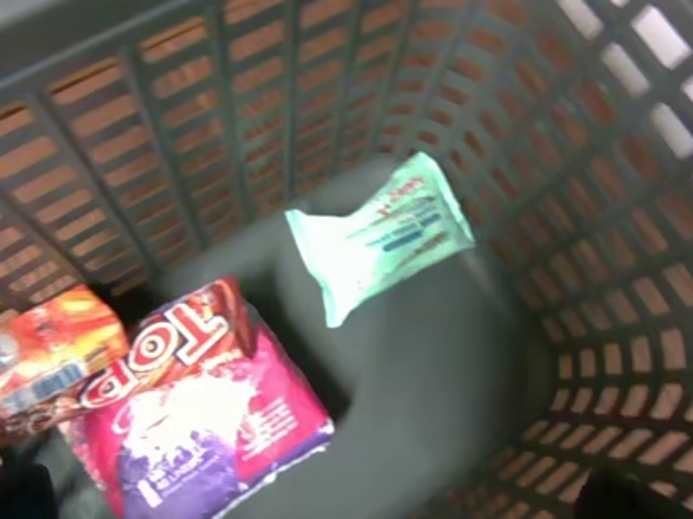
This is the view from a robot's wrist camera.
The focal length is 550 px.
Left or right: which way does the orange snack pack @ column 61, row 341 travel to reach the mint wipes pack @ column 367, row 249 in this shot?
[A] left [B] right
[B]

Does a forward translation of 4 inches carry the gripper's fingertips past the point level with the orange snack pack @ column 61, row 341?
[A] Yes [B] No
[B]

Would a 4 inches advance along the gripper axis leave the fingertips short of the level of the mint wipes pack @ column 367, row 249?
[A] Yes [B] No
[A]

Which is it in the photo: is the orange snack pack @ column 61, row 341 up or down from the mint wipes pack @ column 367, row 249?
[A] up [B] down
[B]

